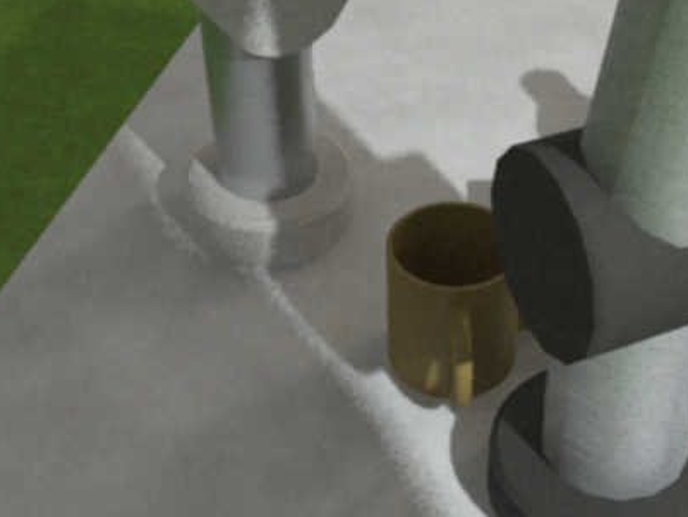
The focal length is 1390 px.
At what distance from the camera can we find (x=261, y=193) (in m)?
0.823

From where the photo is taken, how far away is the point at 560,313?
568mm

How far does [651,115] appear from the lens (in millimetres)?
492

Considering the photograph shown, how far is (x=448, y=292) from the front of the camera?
2.296 ft

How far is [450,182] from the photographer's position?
2.929 ft

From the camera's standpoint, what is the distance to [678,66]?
1.540ft

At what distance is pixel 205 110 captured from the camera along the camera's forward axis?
961 millimetres

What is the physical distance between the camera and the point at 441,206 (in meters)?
0.750
